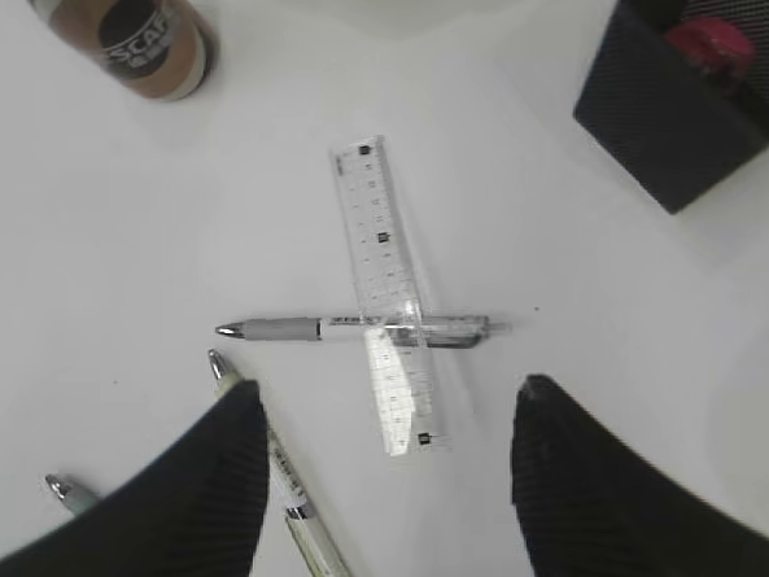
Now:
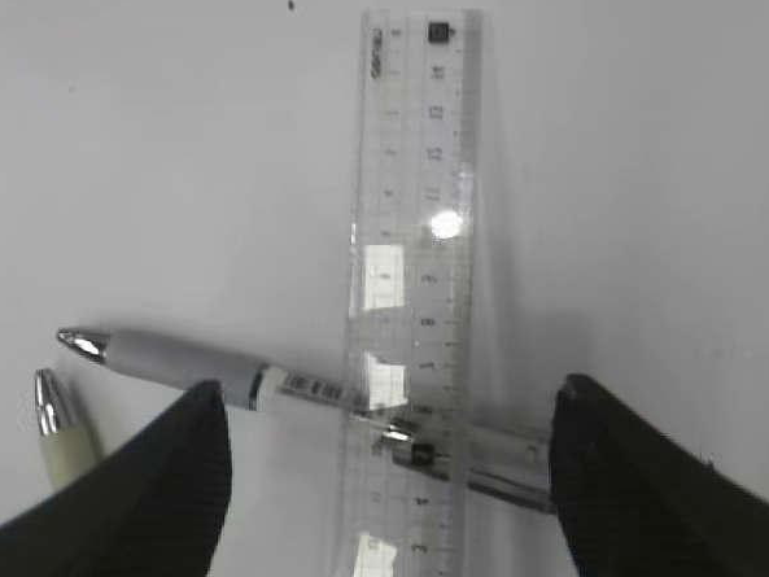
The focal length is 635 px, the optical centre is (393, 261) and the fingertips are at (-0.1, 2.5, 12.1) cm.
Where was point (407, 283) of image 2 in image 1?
[377, 260]
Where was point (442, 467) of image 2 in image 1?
[415, 339]
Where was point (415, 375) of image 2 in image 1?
[390, 299]
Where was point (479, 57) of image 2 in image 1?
[385, 156]
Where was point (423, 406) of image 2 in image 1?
[399, 312]
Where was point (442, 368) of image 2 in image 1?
[402, 292]
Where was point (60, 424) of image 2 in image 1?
[222, 373]
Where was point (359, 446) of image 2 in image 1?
[373, 338]
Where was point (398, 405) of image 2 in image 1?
[387, 315]
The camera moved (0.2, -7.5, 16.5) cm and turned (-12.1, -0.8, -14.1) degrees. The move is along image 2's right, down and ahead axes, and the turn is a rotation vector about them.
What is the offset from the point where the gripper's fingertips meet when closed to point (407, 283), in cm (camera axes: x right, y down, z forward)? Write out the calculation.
Match in image 1: (377, 260)
Lens distortion: small
With the camera's turn undone = (377, 260) rotated by (12.1, 0.8, 14.1) degrees = (403, 122)
Parallax in y = 122 - 283 = -161 px
Pixels from centre = 122 - 261 = -139 px
Depth = (focal length * move down - pixels from centre * move ahead) / parallax = (635 * (-7.5) - (-139) * 16.5) / (-161) = (-4762.5 - (-2293.5)) / (-161) = -2469 / (-161) = 15.3 cm
Right of the camera = (x - centre x) * depth / focal length = (407 - 393) * 15.3 / 635 = 0.3 cm
Down from the camera = (y - centre y) * depth / focal length = (283 - 261) * 15.3 / 635 = 0.5 cm
Offset = (right, down, depth) - fingertips = (0.3, 0.5, 15.3) - (-0.1, 2.5, 12.1) = (0.4, -2.0, 3.2) cm
Is that point where the fingertips would close? no
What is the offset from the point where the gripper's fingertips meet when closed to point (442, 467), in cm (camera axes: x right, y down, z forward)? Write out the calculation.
Match in image 1: (415, 339)
Lens distortion: small
With the camera's turn undone = (415, 339) rotated by (12.1, 0.8, 14.1) degrees = (421, 210)
Parallax in y = 210 - 467 = -257 px
Pixels from centre = 210 - 261 = -51 px
Depth = (focal length * move down - pixels from centre * move ahead) / parallax = (635 * (-7.5) - (-51) * 16.5) / (-257) = (-4762.5 - (-841.5)) / (-257) = -3921 / (-257) = 15.3 cm
Right of the camera = (x - centre x) * depth / focal length = (442 - 393) * 15.3 / 635 = 1.2 cm
Down from the camera = (y - centre y) * depth / focal length = (467 - 261) * 15.3 / 635 = 5.0 cm
Offset = (right, down, depth) - fingertips = (1.2, 5.0, 15.3) - (-0.1, 2.5, 12.1) = (1.3, 2.5, 3.2) cm
Is that point where the fingertips would close? no
